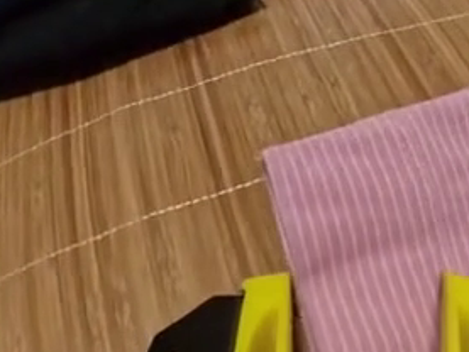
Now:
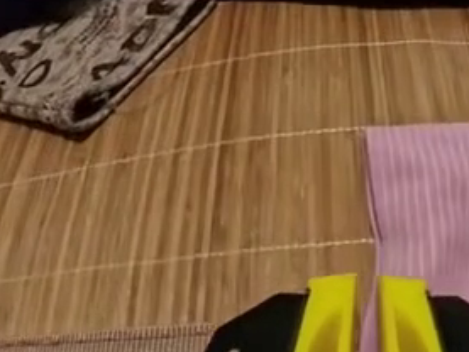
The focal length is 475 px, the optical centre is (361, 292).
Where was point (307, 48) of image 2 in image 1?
[12, 159]
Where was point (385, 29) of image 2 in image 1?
[88, 104]
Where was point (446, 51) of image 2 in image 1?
[152, 110]
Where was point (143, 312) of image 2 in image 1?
out of view
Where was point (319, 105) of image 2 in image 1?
[22, 233]
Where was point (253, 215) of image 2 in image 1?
out of view
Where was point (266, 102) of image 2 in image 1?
out of view
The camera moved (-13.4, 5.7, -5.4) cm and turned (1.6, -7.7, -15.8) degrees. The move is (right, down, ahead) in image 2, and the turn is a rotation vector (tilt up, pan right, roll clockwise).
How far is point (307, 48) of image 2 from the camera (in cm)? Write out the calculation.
Same point in image 1: (12, 159)
Lens distortion: too large to triangulate
Depth by eye ≈ 36.8 cm
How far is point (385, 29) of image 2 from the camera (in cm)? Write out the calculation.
Same point in image 1: (88, 104)
Lens distortion: too large to triangulate
Depth by eye ≈ 37.5 cm
